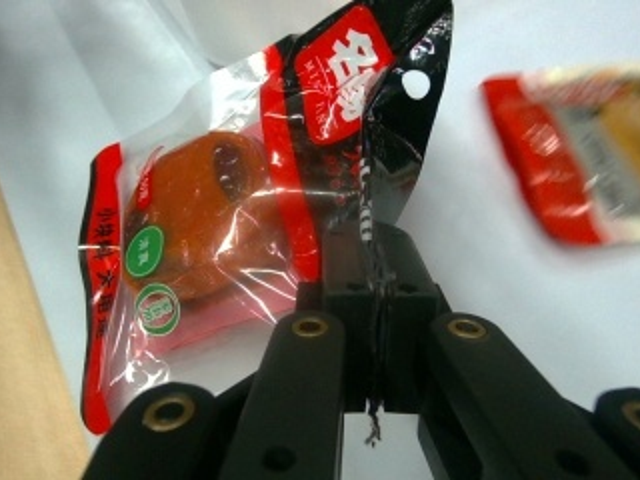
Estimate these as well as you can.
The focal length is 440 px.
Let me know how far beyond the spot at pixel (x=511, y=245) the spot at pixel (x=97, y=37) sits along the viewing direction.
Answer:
Around 0.065 meters, I think.
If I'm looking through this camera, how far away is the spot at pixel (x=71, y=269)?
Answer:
Maybe 0.169 meters.
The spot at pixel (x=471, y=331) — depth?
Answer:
0.074 meters or so.
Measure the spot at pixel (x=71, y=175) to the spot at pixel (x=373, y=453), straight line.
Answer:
Close to 0.168 meters.
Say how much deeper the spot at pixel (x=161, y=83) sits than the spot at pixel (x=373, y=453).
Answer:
0.080 meters.
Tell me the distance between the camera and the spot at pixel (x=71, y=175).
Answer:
It's 0.191 meters away.
